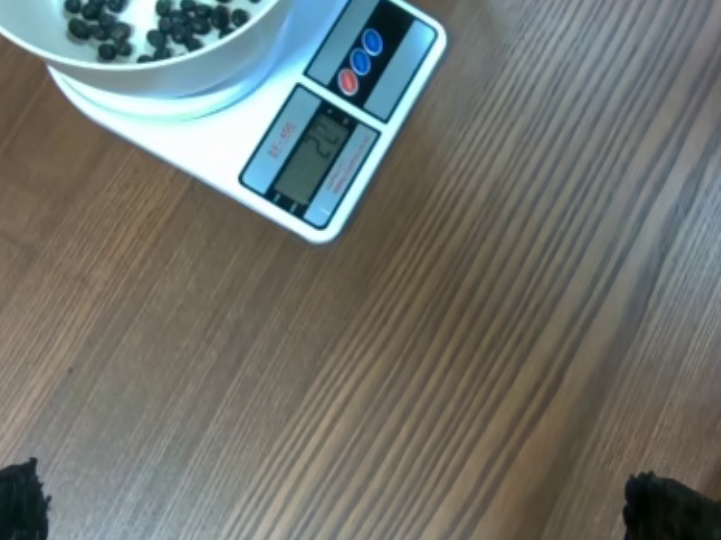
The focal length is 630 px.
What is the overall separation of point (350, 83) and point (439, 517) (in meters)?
0.245

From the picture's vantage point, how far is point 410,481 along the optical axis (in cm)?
33.6

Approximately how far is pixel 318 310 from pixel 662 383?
0.200 metres

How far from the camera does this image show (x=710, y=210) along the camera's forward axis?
1.237ft

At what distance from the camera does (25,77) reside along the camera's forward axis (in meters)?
0.366

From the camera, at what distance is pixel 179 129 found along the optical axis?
341mm

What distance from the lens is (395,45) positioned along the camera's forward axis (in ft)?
1.194

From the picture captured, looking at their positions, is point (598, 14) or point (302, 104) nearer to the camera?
point (302, 104)

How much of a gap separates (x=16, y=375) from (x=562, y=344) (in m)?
0.303

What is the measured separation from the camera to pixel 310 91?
352 mm

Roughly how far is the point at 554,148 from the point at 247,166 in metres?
0.183

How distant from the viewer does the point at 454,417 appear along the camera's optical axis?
344 mm

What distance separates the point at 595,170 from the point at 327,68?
0.557 ft

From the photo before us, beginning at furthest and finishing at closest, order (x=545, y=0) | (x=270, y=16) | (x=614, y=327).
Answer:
(x=545, y=0) → (x=614, y=327) → (x=270, y=16)

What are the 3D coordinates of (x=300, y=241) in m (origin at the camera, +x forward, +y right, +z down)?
(0.357, -0.034, -0.016)

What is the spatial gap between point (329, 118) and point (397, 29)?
68 mm

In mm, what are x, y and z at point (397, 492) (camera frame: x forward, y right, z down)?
(334, 20, 120)

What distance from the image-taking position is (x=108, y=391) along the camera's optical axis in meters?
0.335

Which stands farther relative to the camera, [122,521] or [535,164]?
[535,164]

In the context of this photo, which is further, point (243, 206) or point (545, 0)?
point (545, 0)

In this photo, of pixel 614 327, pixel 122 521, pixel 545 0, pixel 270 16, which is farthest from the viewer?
pixel 545 0

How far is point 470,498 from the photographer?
33.6 cm

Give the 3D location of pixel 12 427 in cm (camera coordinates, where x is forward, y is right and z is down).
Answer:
(32.8, -18.7, 8.5)
